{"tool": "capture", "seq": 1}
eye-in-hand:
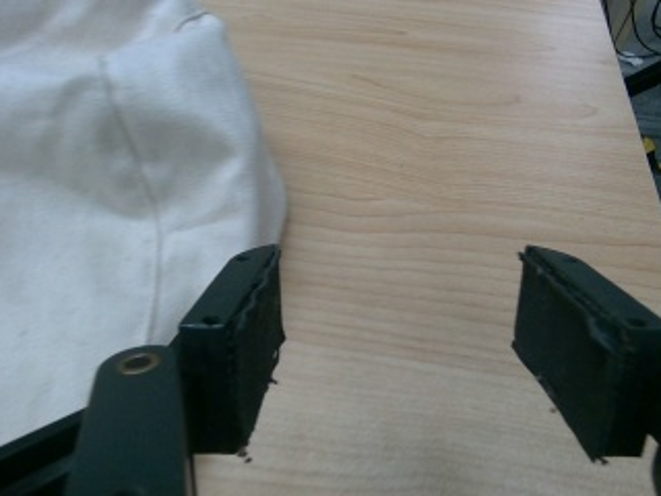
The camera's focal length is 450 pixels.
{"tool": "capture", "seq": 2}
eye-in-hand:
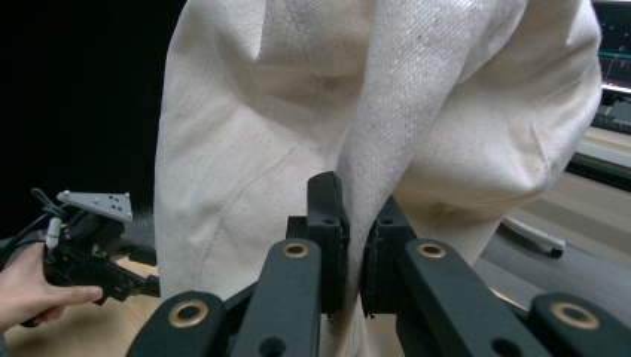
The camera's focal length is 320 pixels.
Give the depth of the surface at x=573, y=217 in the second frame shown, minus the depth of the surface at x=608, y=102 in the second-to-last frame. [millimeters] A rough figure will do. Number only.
992

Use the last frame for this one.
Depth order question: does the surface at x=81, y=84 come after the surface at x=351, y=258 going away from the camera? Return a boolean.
True

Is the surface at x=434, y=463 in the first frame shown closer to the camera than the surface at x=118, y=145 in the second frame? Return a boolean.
True

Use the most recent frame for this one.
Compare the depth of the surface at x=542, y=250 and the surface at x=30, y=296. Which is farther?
surface at x=542, y=250

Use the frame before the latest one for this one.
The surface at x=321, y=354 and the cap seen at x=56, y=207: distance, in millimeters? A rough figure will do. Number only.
101

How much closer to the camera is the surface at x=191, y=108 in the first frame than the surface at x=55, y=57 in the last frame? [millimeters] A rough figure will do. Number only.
655

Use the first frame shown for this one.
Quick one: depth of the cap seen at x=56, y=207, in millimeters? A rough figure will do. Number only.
154

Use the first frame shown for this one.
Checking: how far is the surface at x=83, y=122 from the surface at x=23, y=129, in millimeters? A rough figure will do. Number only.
20

